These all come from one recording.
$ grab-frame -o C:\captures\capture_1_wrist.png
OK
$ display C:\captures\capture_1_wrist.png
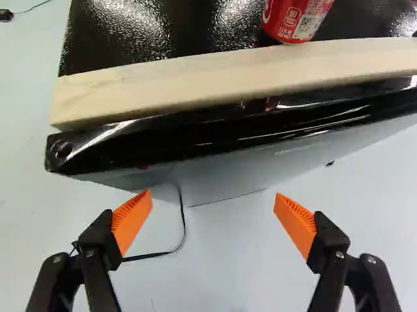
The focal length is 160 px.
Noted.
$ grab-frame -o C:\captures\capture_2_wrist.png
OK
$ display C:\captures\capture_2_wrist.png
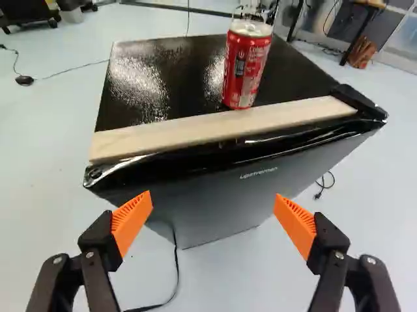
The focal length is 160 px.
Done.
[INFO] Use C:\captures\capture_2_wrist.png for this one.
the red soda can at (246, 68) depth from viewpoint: 20.5 centimetres
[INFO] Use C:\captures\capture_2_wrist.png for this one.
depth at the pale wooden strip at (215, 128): 24.0 centimetres
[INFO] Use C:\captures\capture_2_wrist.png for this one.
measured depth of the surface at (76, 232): 83.6 centimetres
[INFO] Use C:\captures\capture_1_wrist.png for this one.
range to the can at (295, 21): 13.4 centimetres
